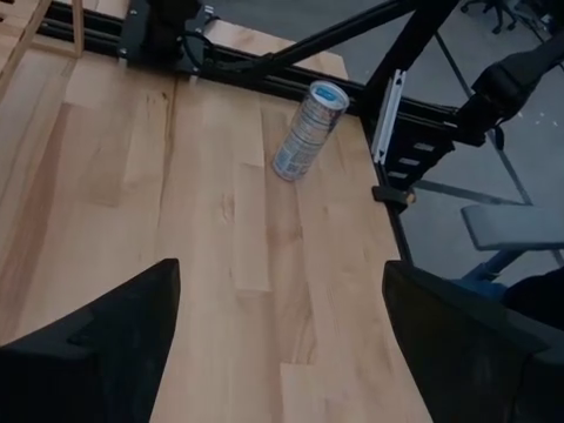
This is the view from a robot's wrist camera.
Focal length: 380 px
What depth does the camera see pixel (281, 400) at? Reply in plain English. 0.374 m, roughly.
Am I right that pixel (401, 275) is closer to the camera than pixel (185, 98), or not? Write 1 for yes and 0 for no. 1
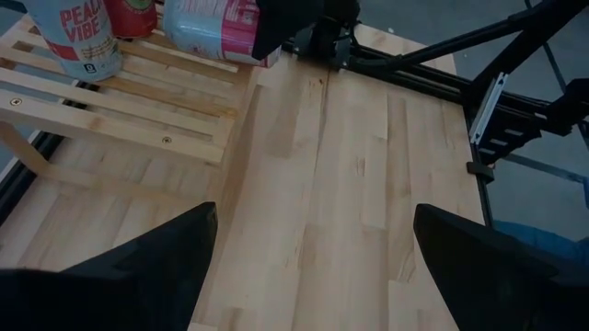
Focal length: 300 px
What depth does the camera see pixel (474, 58) at? Reply in plain English. 2.032 m, roughly.
Am I right that pixel (568, 139) is closer to the camera than pixel (205, 308), or not? Write 1 for yes and 0 for no. 0
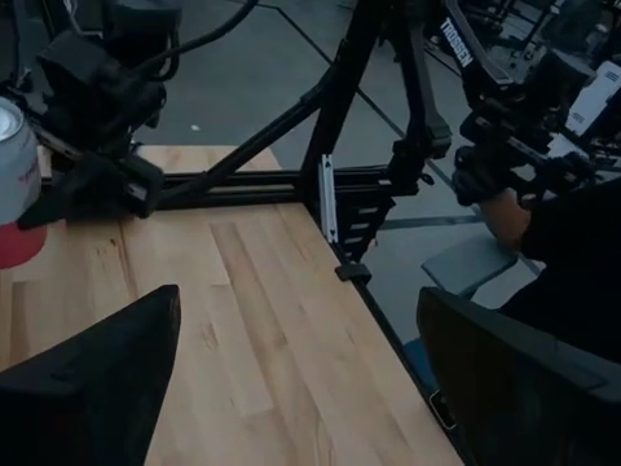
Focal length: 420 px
What depth does the camera see pixel (313, 223) at? Reply in plain English. 0.766 m, roughly.
Am I right that pixel (607, 119) is closer to the camera than pixel (472, 322), or not? Write 1 for yes and 0 for no. 0
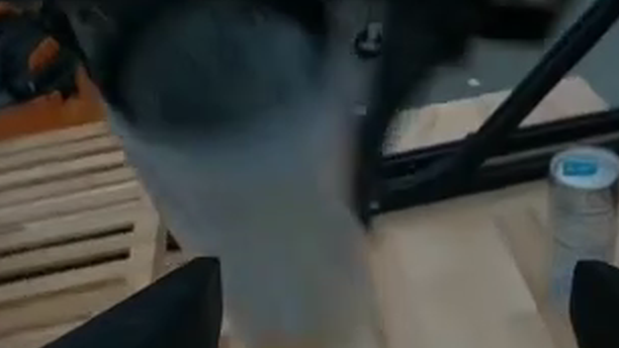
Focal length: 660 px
What depth does the camera see pixel (328, 126) at? Reply in plain English. 0.178 m, roughly.
Am I right that pixel (201, 330) is closer to the camera than pixel (195, 172), or not? Write 1 for yes and 0 for no. 1
